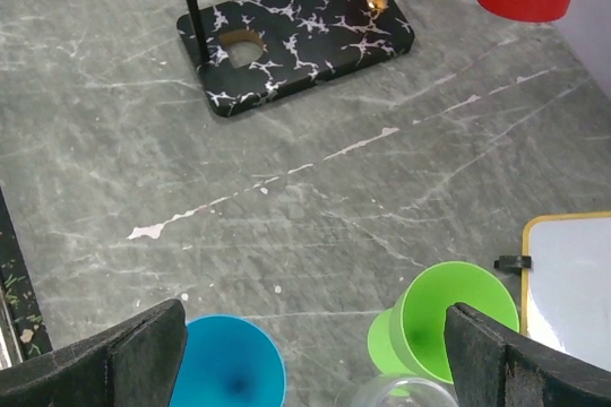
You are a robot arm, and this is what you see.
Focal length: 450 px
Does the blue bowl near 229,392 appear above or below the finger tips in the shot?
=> Below
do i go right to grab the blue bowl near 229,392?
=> No
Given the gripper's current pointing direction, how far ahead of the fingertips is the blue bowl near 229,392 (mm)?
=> Approx. 76 mm
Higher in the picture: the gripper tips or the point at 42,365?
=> The gripper tips
